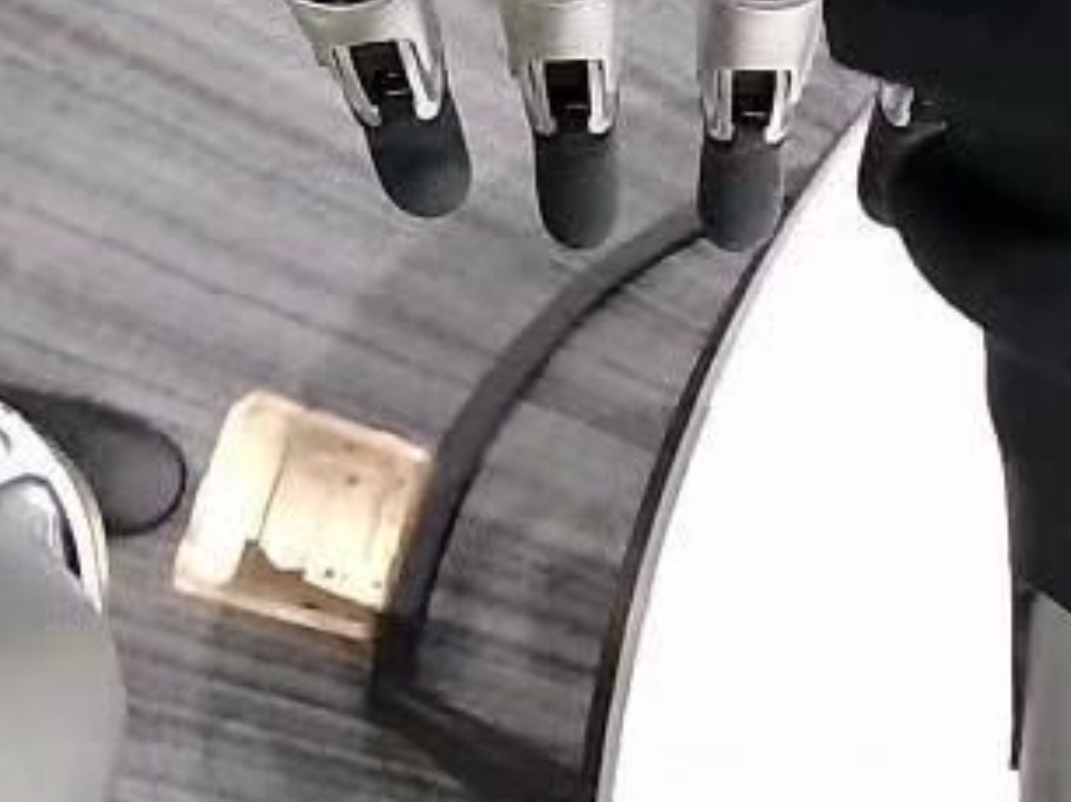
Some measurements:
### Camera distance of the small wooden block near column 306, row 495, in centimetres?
58.2 cm

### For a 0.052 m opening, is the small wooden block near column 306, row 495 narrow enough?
No

